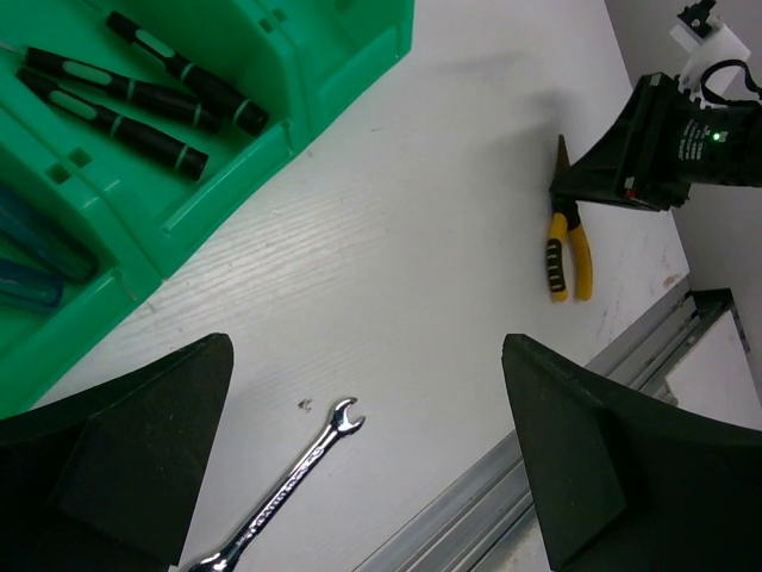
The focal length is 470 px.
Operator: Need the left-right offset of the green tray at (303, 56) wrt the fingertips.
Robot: 37mm to the left
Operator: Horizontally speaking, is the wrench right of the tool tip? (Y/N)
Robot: N
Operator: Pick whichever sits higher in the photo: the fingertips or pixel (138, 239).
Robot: Pixel (138, 239)
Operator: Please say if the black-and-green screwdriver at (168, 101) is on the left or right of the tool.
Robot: Left
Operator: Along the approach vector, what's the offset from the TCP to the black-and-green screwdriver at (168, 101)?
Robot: Roughly 165mm
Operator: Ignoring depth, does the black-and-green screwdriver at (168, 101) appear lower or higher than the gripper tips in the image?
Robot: Higher
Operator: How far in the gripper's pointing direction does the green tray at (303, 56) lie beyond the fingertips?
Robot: Roughly 167mm
